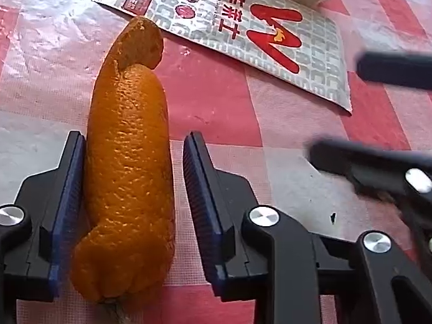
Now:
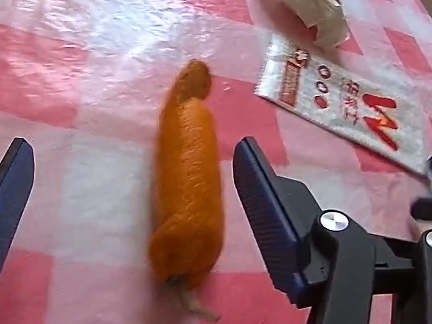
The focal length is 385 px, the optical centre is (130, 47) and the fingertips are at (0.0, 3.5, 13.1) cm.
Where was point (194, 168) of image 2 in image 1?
[132, 158]
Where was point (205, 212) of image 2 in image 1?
[145, 215]
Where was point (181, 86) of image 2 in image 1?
[120, 51]
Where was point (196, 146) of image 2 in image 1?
[135, 127]
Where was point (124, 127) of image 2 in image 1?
[54, 103]
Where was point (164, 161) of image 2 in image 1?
[94, 148]
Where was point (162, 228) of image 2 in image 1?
[88, 237]
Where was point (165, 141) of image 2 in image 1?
[96, 121]
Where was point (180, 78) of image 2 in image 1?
[119, 40]
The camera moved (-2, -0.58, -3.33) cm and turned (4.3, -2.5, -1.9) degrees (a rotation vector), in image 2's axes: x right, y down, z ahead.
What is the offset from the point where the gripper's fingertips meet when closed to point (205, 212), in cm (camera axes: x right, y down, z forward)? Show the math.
Match in image 1: (145, 215)
Lens distortion: too large to triangulate
Estimated depth ~ 12.2 cm
Right of the camera ~ 2.6 cm
Down from the camera ~ 5.7 cm
From the fingertips = (right, down, depth) - fingertips = (2.6, 5.7, 12.2) - (0.0, 3.5, 13.1) = (2.6, 2.2, -0.9) cm
Between the fingers? no
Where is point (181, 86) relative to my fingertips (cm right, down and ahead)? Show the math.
Match in image 1: (120, 51)
Lens distortion: small
Corrected for the turn = (120, 51) rotated by (-4.3, 2.5, 1.9) degrees = (136, 80)
Disparity in x = 136 - 181 = -45 px
Pixels from centre = 136 - 130 = 6 px
Depth = (focal length * move right - pixels from centre * move ahead) / disparity = (385 * (-2) - 6 * (-3.33)) / (-45) = (-770 - (-19.98)) / (-45) = -750.02 / (-45) = 16.7 cm
Right of the camera = (x - centre x) * depth / focal length = (181 - 130) * 16.7 / 385 = 2.2 cm
Down from the camera = (y - centre y) * depth / focal length = (86 - 47) * 16.7 / 385 = 1.7 cm
From the fingertips = (right, down, depth) - fingertips = (2.2, 1.7, 16.7) - (0.0, 3.5, 13.1) = (2.2, -1.8, 3.6) cm
Between the fingers? no
